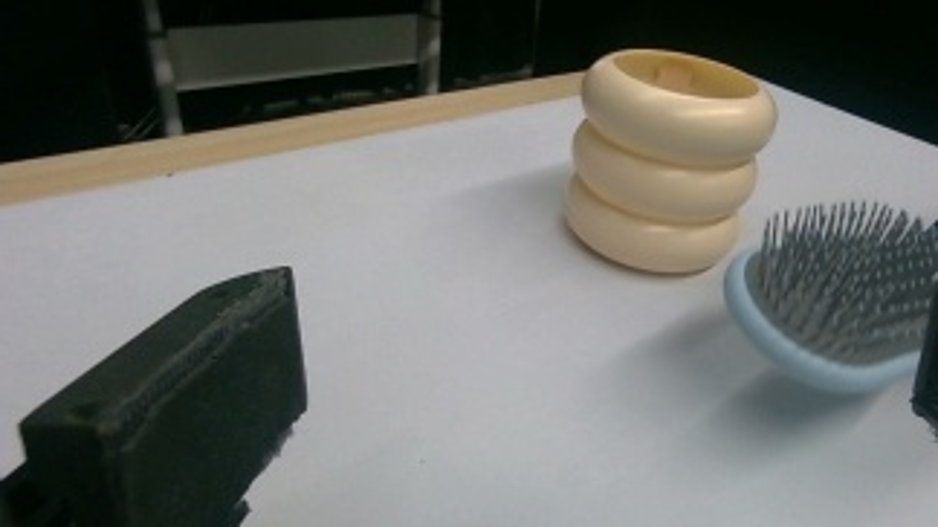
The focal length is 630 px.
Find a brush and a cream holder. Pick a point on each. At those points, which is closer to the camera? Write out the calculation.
Brush: pixel (826, 288), depth ≈ 23.1 cm
Cream holder: pixel (673, 131), depth ≈ 29.5 cm
Depths: 23.1 < 29.5
Answer: brush
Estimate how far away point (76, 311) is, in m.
0.258
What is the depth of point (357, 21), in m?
1.691
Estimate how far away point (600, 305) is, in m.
0.315
